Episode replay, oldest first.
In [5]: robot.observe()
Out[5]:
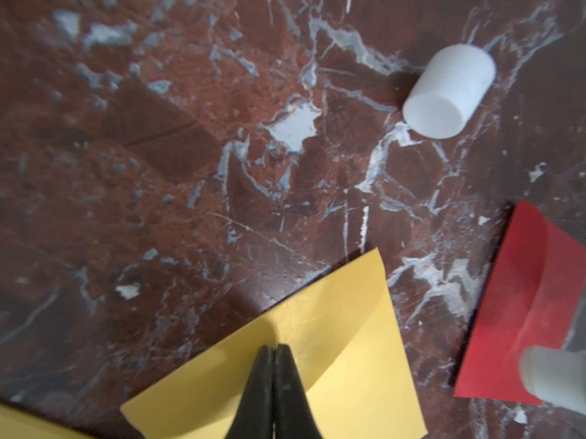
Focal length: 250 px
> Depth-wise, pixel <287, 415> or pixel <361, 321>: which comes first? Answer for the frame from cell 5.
pixel <287, 415>
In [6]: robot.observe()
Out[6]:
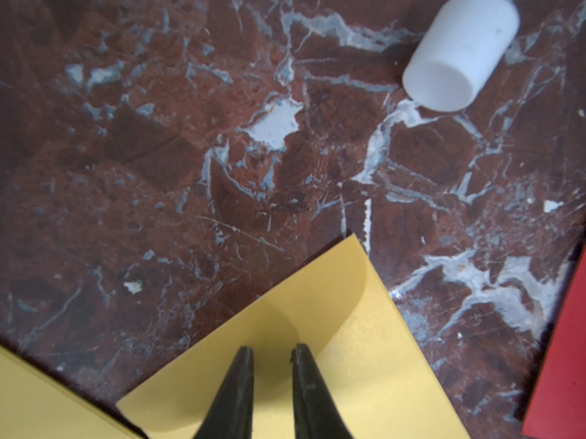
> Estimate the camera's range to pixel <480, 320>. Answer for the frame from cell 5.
149 mm
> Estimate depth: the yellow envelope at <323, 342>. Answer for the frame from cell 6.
100 mm
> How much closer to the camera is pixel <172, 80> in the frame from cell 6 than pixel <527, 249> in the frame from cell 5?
69 mm
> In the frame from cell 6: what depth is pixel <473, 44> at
76 mm
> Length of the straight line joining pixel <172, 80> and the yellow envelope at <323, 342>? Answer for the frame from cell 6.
109 mm
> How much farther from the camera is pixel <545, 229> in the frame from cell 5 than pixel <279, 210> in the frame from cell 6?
59 mm
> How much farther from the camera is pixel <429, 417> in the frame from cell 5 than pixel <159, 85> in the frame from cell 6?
64 mm
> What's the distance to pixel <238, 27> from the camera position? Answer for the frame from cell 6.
86 mm
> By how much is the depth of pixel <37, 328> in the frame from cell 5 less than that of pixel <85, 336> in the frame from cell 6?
21 mm
